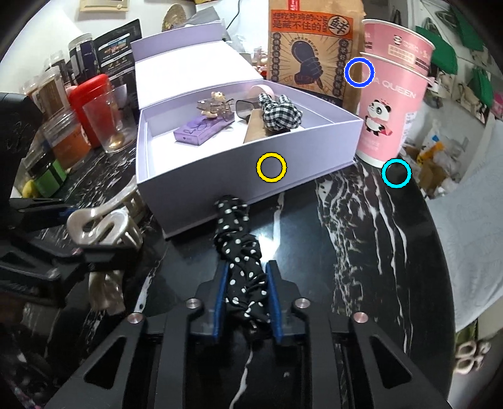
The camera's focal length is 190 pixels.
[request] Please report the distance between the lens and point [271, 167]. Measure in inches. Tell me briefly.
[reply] Point [271, 167] appears at a camera distance of 5.9 inches.
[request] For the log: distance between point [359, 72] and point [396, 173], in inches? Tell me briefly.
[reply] The real-world distance between point [359, 72] and point [396, 173] is approximately 6.1 inches.
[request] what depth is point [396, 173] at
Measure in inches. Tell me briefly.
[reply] The estimated depth of point [396, 173] from the camera is 7.5 inches.
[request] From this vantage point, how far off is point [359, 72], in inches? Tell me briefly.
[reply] From the viewpoint of this photo, point [359, 72] is 7.4 inches away.
